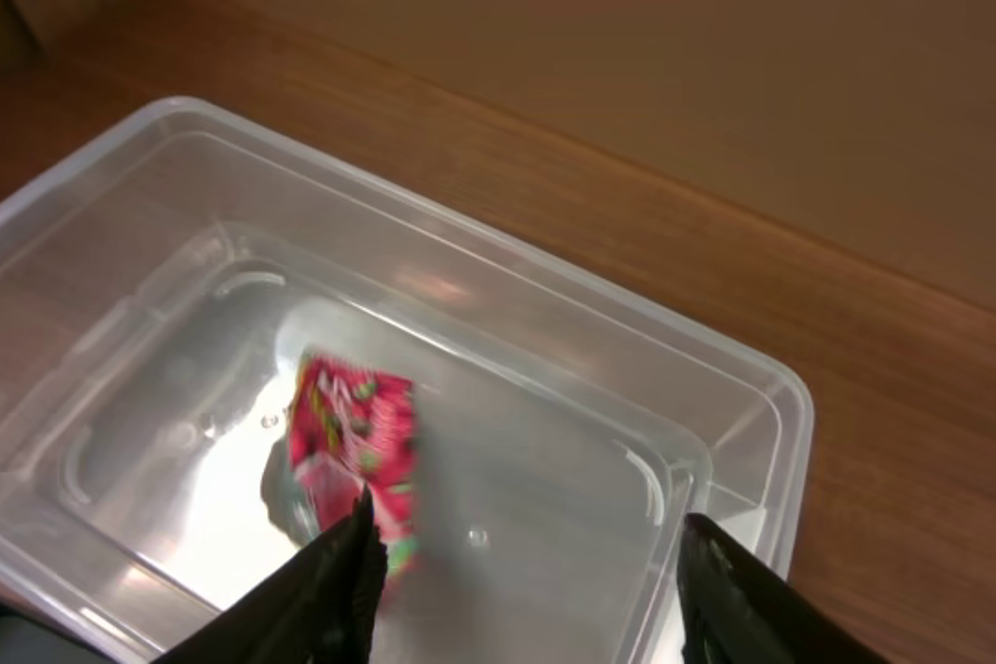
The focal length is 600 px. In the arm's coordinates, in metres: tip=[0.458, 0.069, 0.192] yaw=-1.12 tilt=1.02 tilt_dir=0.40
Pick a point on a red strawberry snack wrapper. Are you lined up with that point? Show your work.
Red strawberry snack wrapper: pixel (351, 426)
Spot straight below the gripper: (488, 649)
Gap right in the picture ≈ -0.072 m
Gap up in the picture ≈ 0.094 m
Picture right, in the arm's axes = (cos(yaw), sin(yaw)) = (cos(-1.12), sin(-1.12)) = (0.436, -0.900)
Picture up, in the arm's axes = (-sin(yaw), cos(yaw)) = (0.900, 0.436)
Move = gap right * picture right + gap up * picture up = -0.072 * (0.436, -0.900) + 0.094 * (0.900, 0.436) = (0.053, 0.106) m
New position = tip + move = (0.458, 0.069) + (0.053, 0.106) = (0.511, 0.175) m
Length of the move = sqrt(0.053^2 + 0.106^2) = 0.119 m
Lined up (within 0.02 m)? 0.119 >= 0.02, so no
